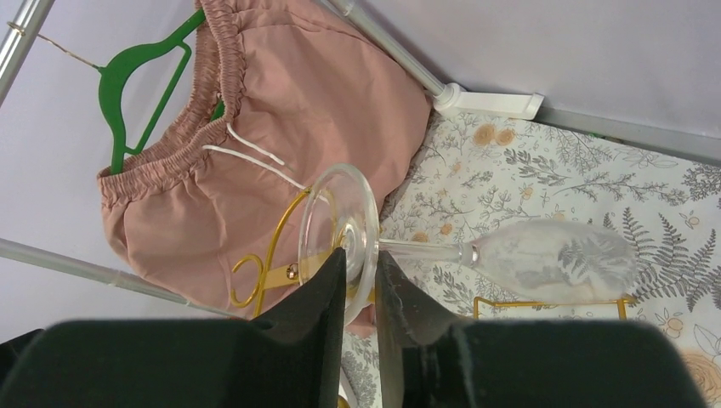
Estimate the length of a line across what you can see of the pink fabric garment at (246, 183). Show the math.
Physical span ≈ 43.4 cm
Edges: (182, 294), (341, 21)
Span in pixels = √((341 − 182)² + (294 − 21)²) = 316 px
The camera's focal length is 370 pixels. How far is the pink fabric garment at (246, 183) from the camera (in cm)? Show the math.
Distance from the camera = focal length × physical span / span in pixels = 370 × 43.4 / 316 = 50.8 cm
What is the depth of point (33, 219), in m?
0.588
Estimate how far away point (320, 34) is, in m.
0.499
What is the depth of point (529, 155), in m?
0.506
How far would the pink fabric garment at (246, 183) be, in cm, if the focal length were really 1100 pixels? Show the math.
Distance from the camera = focal length × physical span / span in pixels = 1100 × 43.4 / 316 = 151.1 cm
